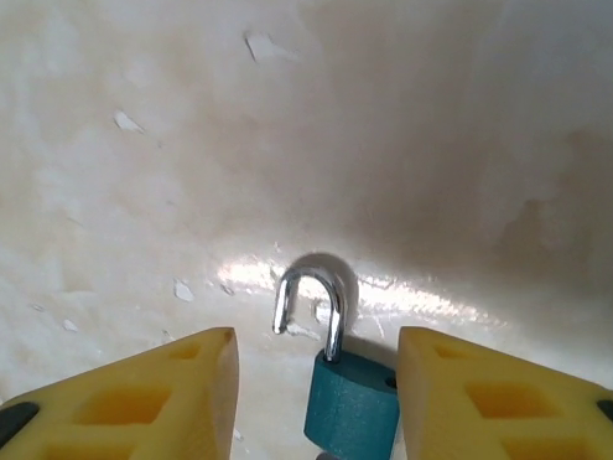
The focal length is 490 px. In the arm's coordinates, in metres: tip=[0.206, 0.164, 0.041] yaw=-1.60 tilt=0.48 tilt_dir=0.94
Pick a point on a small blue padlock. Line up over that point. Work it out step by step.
Small blue padlock: at (352, 408)
Going straight down, the gripper lands at: (371, 282)
Gap right in the picture ≈ -0.001 m
Gap up in the picture ≈ -0.029 m
Picture right, in the arm's axes = (cos(yaw), sin(yaw)) = (cos(-1.60), sin(-1.60)) = (-0.029, -1.000)
Picture up, in the arm's axes = (-sin(yaw), cos(yaw)) = (1.000, -0.029)
Move = gap right × picture right + gap up × picture up = -0.001 × (-0.029, -1.000) + (-0.029) × (1.000, -0.029) = (-0.029, 0.002) m
Target = tip + move = (0.206, 0.164) + (-0.029, 0.002) = (0.177, 0.166) m
Distance to move = √((-0.029)² + 0.002²) = 0.029 m
Lined up before moving (within 0.02 m)? 0.029 ≥ 0.02, so no
